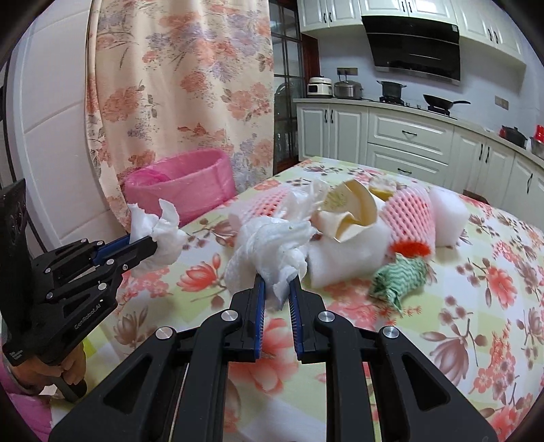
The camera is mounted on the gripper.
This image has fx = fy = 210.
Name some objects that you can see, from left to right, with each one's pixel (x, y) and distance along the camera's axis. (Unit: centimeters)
- pink trash bin: [197, 182]; 34.3 cm
- white rice cooker: [317, 87]; 173.1 cm
- white foam block: [330, 261]; 20.3 cm
- black cooking pot: [390, 89]; 134.4 cm
- green patterned cloth: [392, 282]; 16.7 cm
- white foam block: [452, 215]; 20.5 cm

